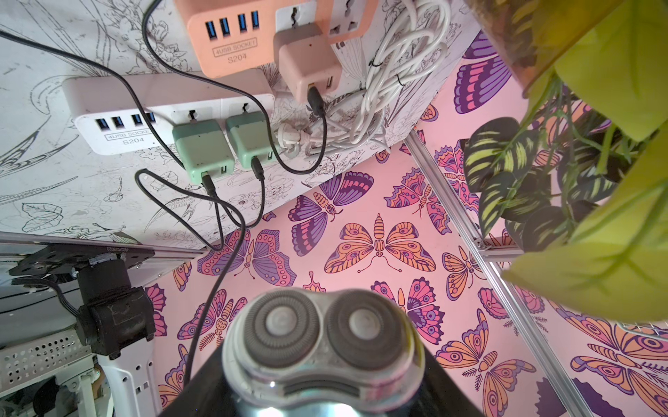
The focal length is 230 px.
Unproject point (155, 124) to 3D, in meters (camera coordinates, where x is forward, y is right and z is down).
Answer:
(0.199, -0.142, -0.064)

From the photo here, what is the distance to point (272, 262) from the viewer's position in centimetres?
70.9

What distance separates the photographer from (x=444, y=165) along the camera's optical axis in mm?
708

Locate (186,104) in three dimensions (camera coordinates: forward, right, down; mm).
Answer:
(198, -115, -79)

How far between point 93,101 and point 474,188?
30.5 centimetres

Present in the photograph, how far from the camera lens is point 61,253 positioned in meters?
0.330

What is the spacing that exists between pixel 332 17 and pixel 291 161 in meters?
0.296

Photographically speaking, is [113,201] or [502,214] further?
[113,201]

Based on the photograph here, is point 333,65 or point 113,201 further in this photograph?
point 113,201

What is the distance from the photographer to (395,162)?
773 mm

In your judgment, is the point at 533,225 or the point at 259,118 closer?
the point at 533,225

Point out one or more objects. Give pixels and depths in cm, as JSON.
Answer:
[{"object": "pink charger", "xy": [308, 60], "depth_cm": 17.8}, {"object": "white power strip", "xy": [162, 104], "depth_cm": 18.9}]

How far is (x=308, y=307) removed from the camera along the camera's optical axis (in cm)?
6.8

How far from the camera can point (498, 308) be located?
0.672m

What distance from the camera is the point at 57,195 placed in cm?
25.4

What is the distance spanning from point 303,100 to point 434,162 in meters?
0.659

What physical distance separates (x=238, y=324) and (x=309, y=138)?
1.082 feet

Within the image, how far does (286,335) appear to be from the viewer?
2.51 inches
